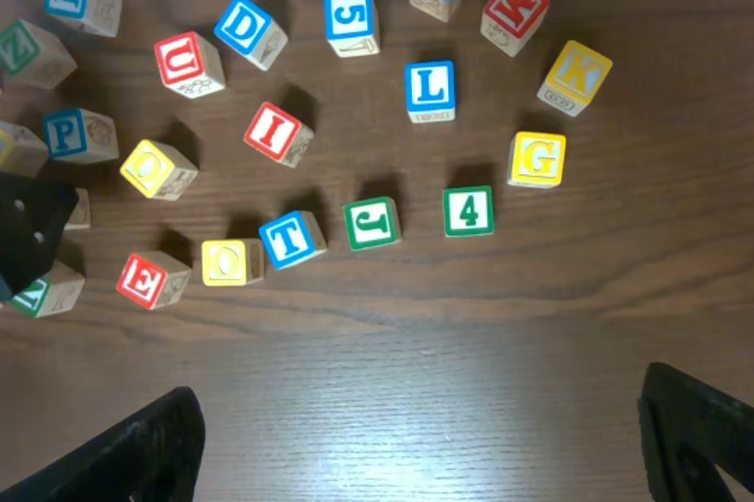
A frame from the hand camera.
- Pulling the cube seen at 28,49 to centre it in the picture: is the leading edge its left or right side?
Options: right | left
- right
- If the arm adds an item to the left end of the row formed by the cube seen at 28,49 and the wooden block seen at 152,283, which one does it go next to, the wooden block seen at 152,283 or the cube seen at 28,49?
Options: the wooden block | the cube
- the cube
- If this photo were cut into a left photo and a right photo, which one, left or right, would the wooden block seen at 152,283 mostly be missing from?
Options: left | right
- right
